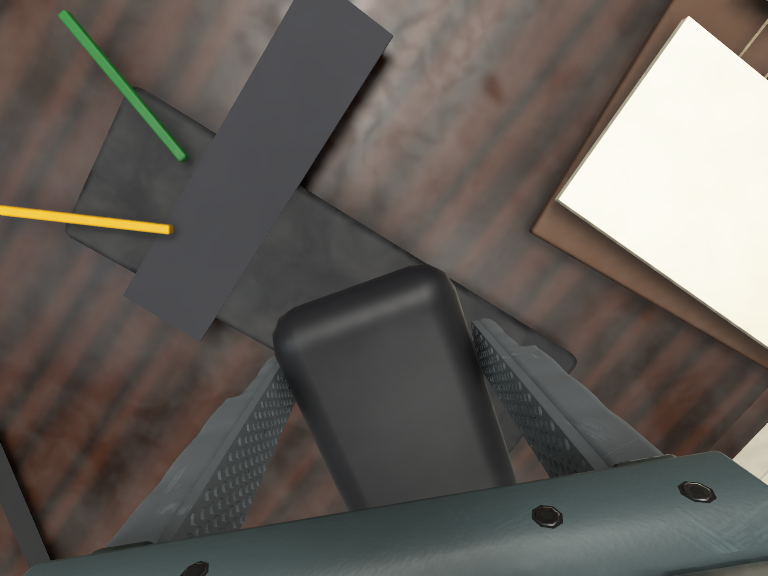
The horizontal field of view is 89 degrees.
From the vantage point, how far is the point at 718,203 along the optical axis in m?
0.321

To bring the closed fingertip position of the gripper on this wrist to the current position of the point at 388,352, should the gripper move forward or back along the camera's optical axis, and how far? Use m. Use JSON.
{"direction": "back", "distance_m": 0.035}

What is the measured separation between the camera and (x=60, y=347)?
0.370m

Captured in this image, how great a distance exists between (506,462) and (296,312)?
127mm

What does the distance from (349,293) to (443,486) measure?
0.104 meters

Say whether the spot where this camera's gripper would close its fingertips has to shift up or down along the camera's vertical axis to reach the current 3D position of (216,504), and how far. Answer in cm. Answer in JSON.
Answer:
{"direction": "down", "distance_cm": 2.4}

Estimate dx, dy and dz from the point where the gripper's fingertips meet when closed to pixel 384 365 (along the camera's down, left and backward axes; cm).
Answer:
(-0.3, 0.0, 3.4)

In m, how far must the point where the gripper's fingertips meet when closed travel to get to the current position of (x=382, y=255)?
0.145

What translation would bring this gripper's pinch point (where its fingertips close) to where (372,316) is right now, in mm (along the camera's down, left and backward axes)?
(-25, 5, 38)

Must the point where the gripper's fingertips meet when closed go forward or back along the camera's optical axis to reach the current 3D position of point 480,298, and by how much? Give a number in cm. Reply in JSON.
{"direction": "forward", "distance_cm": 14.5}

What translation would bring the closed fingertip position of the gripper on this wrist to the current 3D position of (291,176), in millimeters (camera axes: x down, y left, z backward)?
(-128, 75, -115)

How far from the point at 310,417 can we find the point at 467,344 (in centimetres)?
7.9

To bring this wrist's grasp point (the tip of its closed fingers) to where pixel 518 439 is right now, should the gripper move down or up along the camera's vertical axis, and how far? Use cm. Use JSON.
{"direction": "down", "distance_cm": 10.8}

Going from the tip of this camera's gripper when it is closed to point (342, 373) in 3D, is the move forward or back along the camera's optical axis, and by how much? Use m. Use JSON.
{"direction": "back", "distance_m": 0.033}

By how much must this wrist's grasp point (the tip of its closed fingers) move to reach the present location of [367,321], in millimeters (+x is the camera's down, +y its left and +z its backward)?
(-22, 7, 38)

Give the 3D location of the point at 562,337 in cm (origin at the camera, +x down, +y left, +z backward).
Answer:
(4.8, -17.2, -37.6)

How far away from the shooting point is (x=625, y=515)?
0.199 ft

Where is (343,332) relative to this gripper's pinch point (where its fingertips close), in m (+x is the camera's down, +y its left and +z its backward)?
(-0.018, 0.017, 0.037)

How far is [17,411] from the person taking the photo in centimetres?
38.3

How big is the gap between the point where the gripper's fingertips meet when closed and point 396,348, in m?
0.037
